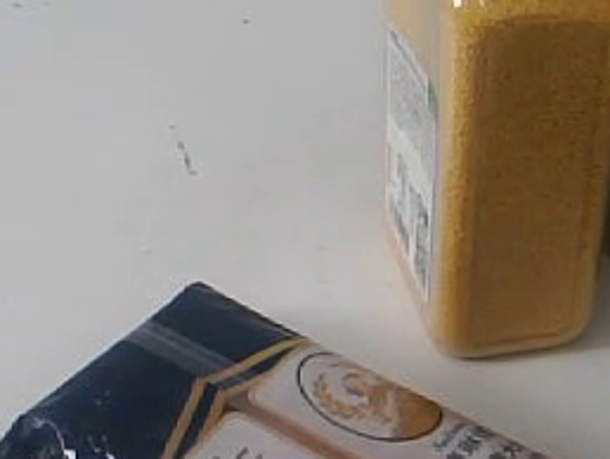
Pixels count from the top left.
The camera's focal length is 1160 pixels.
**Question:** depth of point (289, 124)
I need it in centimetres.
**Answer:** 50.8

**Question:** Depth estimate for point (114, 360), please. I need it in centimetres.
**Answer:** 34.2

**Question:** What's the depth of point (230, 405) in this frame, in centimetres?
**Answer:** 32.4

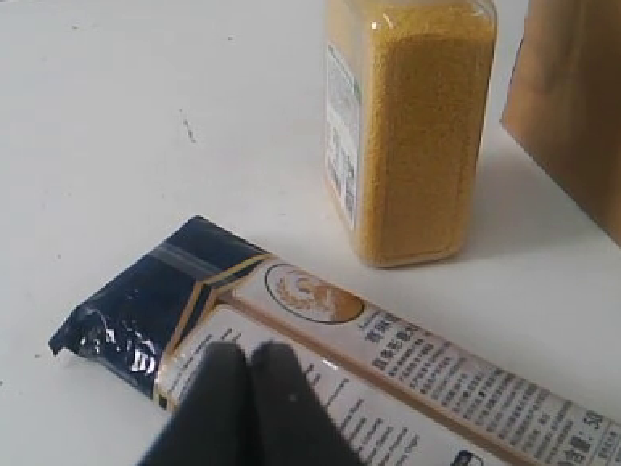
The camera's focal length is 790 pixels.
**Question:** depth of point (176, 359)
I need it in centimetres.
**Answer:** 30.8

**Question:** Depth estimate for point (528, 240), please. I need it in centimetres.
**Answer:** 40.2

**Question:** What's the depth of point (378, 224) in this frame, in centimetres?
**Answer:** 36.1

